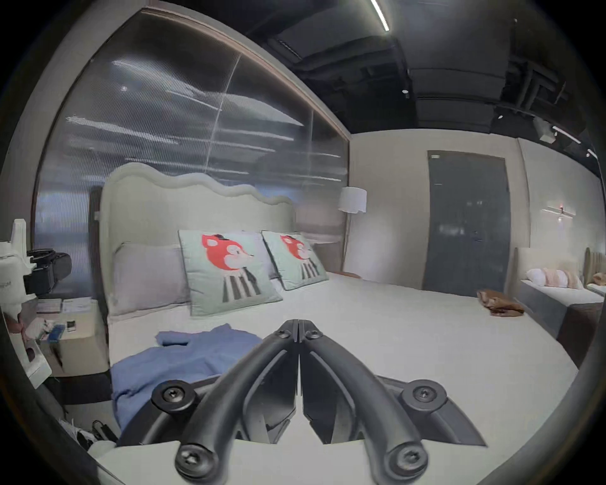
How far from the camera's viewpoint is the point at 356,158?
9.546ft

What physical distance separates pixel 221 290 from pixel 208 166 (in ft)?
2.863

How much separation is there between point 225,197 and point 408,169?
8.831ft

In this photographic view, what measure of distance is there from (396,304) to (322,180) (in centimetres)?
186.8

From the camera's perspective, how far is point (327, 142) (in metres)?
2.353

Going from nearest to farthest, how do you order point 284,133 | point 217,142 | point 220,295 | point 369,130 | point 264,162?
point 220,295
point 217,142
point 264,162
point 284,133
point 369,130

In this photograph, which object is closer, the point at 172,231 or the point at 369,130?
the point at 172,231

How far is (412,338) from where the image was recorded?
48.8 cm

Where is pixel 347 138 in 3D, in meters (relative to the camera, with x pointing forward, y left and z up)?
(2.855, -0.806, 1.920)

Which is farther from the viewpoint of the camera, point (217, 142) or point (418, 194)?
point (418, 194)

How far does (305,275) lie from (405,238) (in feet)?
6.891

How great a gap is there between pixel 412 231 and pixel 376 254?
2.266 feet

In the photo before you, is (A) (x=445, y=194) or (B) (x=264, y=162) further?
(A) (x=445, y=194)

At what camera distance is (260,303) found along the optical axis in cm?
73.1

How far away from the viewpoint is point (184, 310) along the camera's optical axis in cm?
57.3

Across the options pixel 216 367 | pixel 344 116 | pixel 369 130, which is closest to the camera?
pixel 216 367

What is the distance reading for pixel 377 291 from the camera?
1029 mm

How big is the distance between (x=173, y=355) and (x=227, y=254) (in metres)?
0.485

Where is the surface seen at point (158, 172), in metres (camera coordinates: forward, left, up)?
(0.752, 0.822, 0.403)

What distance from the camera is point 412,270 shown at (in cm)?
240.2

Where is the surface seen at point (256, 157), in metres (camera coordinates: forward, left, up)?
(1.366, 0.394, 0.722)

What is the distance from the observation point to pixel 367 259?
110.54 inches

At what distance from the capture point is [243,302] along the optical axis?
661 millimetres
